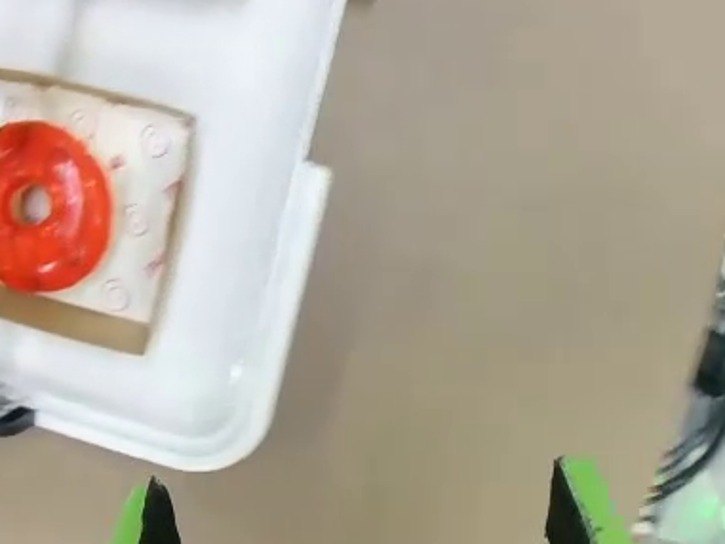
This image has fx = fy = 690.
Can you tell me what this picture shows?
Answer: A red ring that looks like a glazed donut sits on a patterned square with brown edges inside a white tray, on a plain brownish surface, with green-and-black gripper tips at the bottom edge.
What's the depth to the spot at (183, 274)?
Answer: 361 millimeters
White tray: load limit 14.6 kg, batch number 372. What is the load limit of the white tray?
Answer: 14.6 kg
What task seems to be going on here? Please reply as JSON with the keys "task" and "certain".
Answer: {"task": "possibly picking up or placing the donut-like item in the white tray", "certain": false}
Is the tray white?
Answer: Yes, the tray is white.
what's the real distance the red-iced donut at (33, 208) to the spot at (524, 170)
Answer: 271 millimeters
